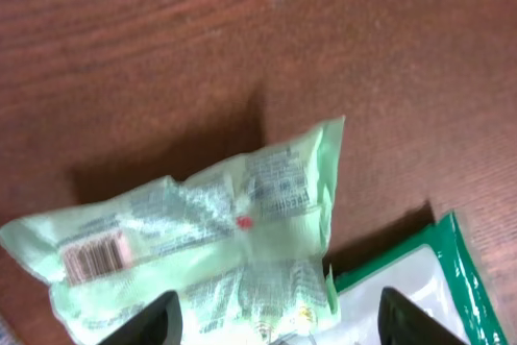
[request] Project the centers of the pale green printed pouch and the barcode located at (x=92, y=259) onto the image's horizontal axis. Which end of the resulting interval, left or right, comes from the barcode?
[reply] left
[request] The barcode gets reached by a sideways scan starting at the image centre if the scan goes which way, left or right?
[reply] left
